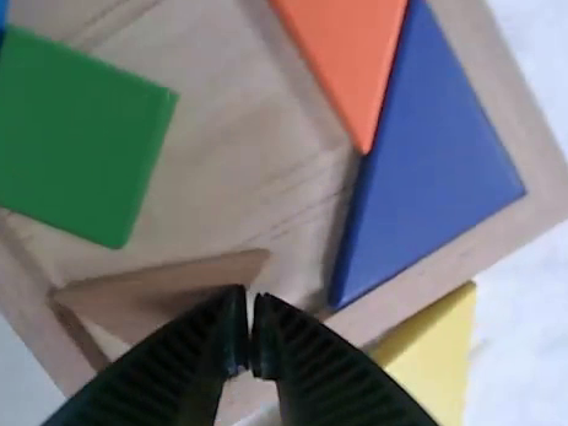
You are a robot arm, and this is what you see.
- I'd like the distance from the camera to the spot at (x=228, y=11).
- Around 4.6 in
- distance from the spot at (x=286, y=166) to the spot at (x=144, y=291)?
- Around 1.7 in
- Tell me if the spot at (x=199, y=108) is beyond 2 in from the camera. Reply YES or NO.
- YES
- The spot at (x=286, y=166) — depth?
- Around 4.9 in
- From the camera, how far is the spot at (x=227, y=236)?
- Around 5.0 in
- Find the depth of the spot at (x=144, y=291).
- Around 5.0 in
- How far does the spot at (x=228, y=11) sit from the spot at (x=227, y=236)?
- Around 1.9 in
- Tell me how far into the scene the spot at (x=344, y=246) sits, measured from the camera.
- Around 5.0 in
